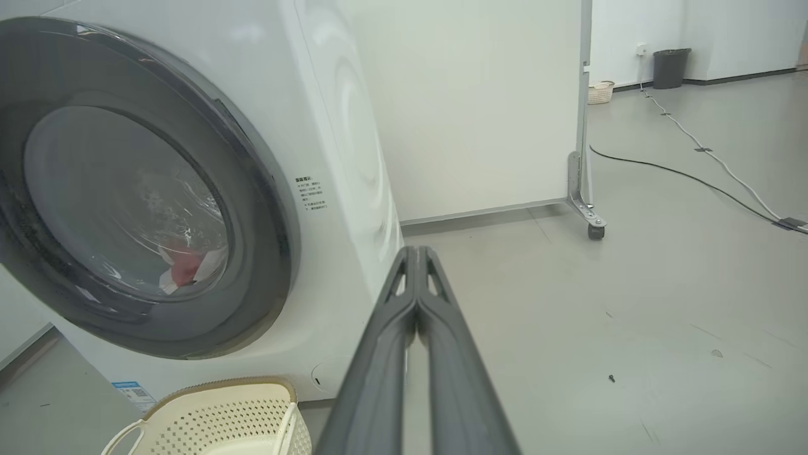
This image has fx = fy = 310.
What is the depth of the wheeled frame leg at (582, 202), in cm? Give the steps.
Actual span ≈ 25.4 cm
Edge pixels: (568, 162), (596, 239)
Span in the image = √((596 − 568)² + (239 − 162)²) = 82 px
Distance = focal length × actual span / span in the image = 310 × 25.4 / 82 = 96.0 cm
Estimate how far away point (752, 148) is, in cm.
120.9
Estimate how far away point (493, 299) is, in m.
0.803
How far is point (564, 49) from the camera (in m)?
0.797
